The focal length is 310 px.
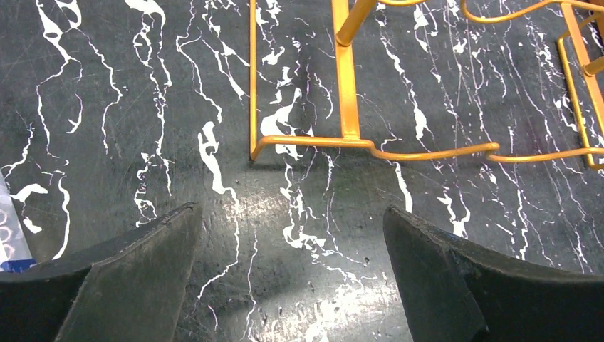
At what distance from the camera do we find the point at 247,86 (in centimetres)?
23.3

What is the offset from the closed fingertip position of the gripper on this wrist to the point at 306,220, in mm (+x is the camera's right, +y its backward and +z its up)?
(10, -72, -16)

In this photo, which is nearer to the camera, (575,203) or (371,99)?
(371,99)

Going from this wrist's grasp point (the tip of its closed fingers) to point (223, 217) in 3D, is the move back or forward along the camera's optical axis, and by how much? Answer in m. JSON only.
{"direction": "forward", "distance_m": 0.058}

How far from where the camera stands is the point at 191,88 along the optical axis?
0.728 feet

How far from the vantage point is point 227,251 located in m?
0.203

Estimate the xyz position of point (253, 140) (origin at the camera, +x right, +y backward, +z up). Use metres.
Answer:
(-0.031, -0.222, 0.024)

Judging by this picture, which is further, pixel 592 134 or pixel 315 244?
pixel 592 134

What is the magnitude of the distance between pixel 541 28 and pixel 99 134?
447 mm

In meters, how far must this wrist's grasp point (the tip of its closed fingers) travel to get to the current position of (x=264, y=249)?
0.071

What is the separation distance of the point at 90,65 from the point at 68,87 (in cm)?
2.1

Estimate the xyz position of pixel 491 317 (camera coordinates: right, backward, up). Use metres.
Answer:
(0.044, -0.068, -0.032)

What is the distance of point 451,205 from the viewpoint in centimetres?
25.5

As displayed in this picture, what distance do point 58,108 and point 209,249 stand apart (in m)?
0.133

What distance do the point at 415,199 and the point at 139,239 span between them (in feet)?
0.688

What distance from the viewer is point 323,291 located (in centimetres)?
21.3

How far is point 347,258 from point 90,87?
213 millimetres

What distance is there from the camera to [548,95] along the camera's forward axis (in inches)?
12.45

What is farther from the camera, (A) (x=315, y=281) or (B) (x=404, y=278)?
(A) (x=315, y=281)

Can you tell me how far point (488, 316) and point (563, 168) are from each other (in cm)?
31.7

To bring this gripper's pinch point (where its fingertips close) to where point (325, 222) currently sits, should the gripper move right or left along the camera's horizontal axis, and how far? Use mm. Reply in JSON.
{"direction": "right", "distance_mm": 24}

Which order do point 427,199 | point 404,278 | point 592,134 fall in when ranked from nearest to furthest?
point 404,278 → point 427,199 → point 592,134

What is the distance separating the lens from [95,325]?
72 millimetres

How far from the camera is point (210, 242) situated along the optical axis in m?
0.202

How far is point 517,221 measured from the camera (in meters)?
0.269

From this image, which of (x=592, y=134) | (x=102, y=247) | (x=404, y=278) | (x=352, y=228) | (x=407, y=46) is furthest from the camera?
(x=592, y=134)

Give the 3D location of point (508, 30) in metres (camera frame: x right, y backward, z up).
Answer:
(0.225, -0.323, 0.153)
